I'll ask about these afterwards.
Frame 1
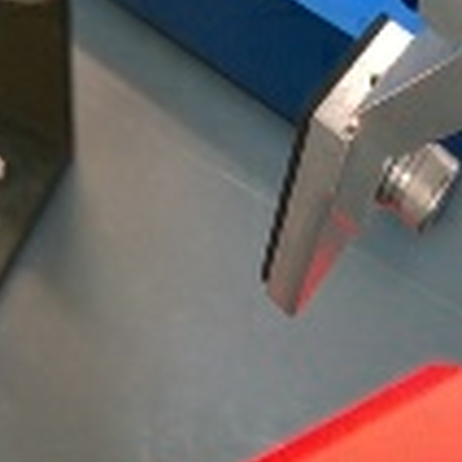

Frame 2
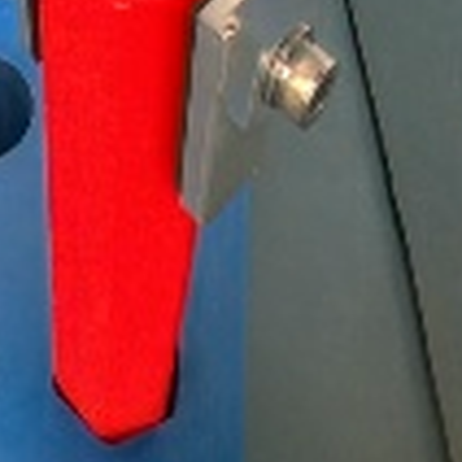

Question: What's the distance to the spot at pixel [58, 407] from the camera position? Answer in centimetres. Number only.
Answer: 21.0

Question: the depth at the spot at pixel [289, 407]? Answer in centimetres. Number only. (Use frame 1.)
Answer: 26.4

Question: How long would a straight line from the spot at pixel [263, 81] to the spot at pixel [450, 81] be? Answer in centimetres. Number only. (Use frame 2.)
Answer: 25.2

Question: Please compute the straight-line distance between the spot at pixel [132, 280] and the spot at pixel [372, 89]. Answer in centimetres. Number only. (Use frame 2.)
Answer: 24.5

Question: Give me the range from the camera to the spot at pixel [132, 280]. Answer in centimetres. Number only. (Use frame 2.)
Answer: 15.7

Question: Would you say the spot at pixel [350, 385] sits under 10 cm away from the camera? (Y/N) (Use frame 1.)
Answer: N

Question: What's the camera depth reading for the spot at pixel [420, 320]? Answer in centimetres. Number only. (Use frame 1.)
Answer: 29.0

